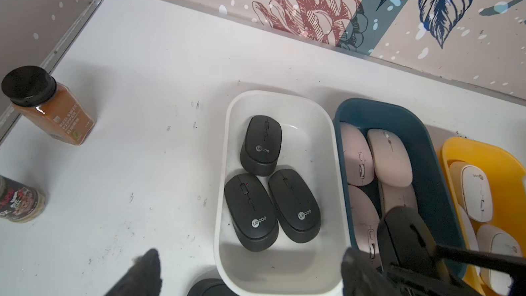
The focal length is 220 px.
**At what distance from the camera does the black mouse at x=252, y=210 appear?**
0.295 metres

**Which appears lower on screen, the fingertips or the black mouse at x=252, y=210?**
The fingertips

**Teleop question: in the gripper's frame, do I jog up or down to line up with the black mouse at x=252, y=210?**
Down

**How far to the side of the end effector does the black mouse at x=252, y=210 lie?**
Right by 0.004 metres

